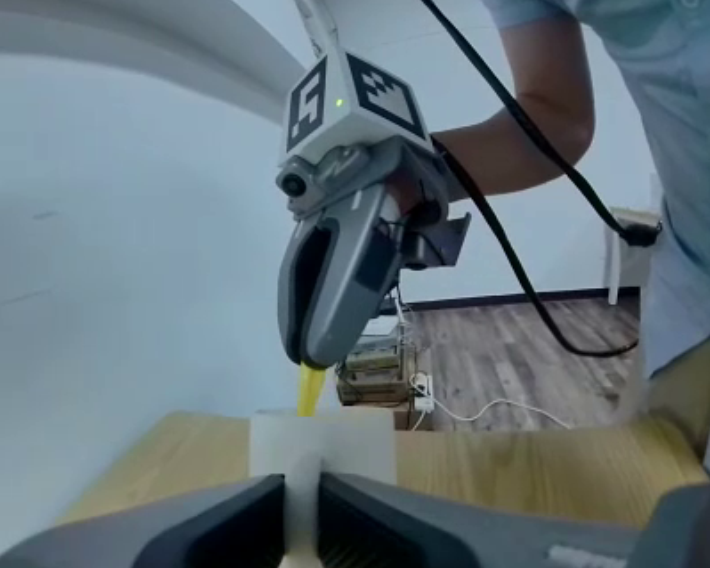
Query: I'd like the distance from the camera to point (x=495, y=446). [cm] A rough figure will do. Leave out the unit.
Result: 21
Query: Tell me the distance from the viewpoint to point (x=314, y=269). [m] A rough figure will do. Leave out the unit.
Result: 0.19
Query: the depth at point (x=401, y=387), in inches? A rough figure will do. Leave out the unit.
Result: 53
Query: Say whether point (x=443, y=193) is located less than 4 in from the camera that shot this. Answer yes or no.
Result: no
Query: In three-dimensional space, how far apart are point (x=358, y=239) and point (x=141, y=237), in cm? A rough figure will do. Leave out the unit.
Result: 37
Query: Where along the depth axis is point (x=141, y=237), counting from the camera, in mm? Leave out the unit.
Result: 329
